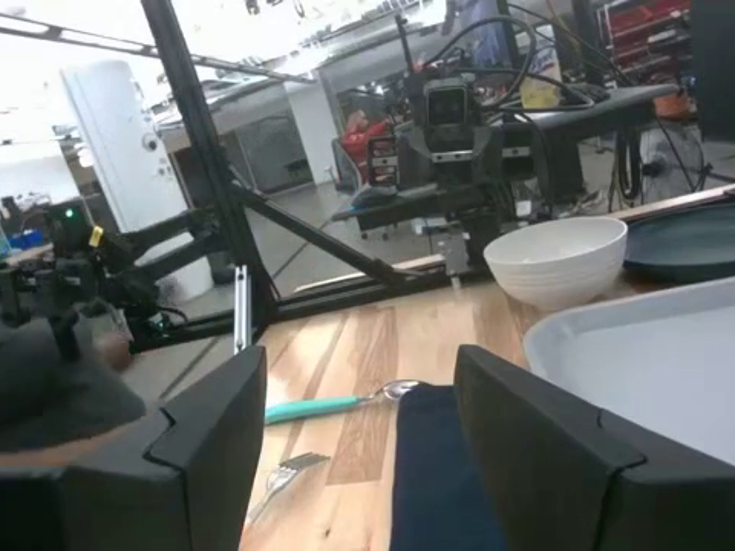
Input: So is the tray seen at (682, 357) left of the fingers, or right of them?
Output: Right.
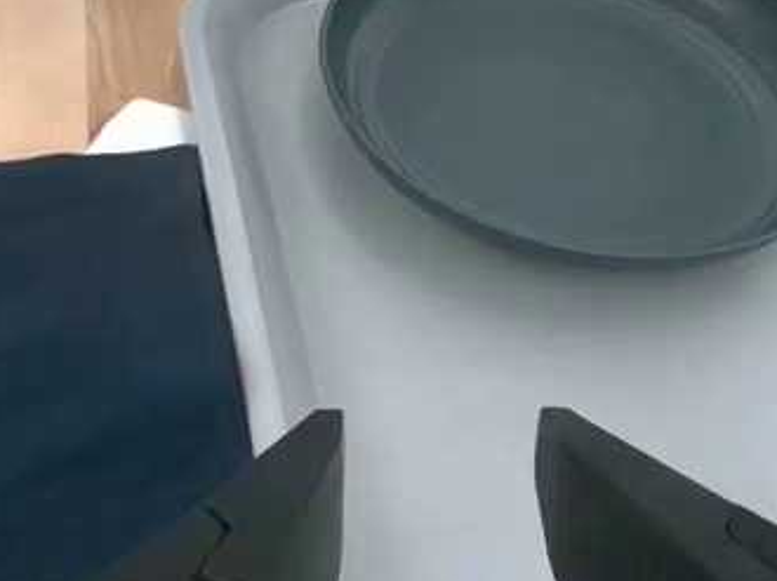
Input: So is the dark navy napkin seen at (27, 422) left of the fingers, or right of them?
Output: Left.
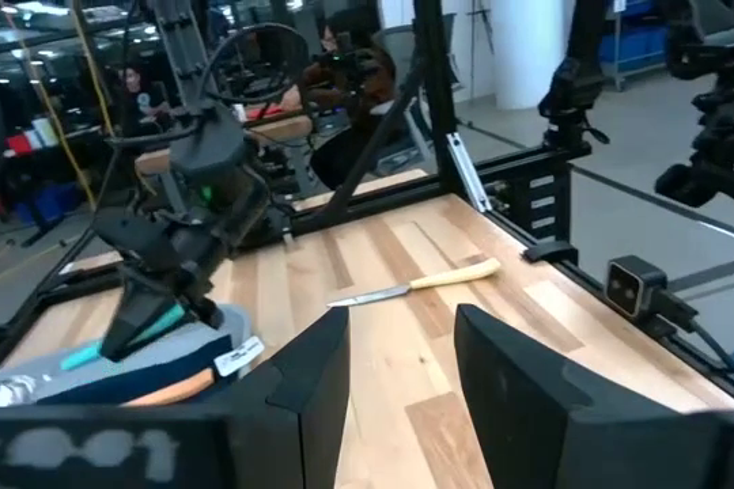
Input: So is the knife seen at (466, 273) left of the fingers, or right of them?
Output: Right.
